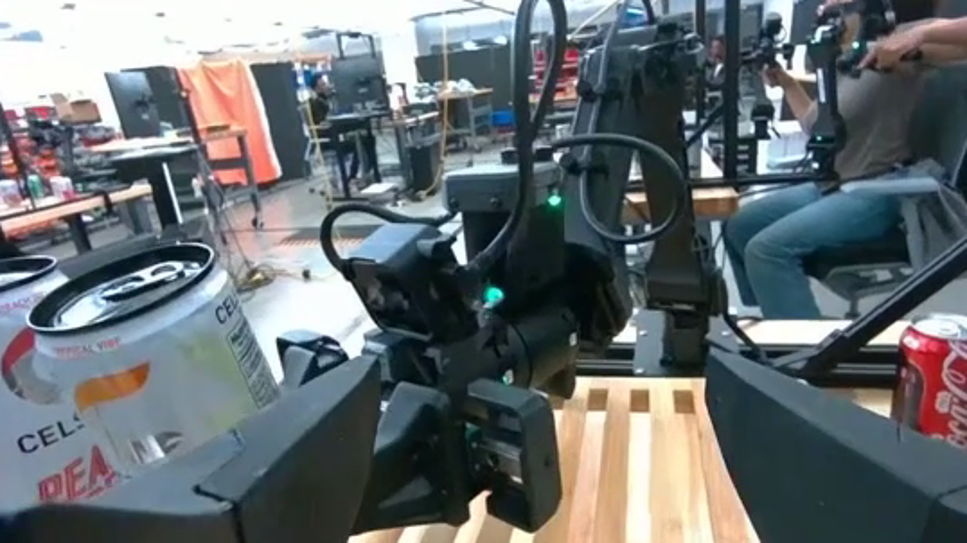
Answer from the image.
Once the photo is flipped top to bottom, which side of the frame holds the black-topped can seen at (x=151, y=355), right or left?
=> left
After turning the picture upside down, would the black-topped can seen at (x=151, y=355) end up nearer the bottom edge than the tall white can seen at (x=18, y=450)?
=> yes
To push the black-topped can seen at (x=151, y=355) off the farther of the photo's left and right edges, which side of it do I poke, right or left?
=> left
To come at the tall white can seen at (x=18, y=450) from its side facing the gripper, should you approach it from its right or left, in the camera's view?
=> right
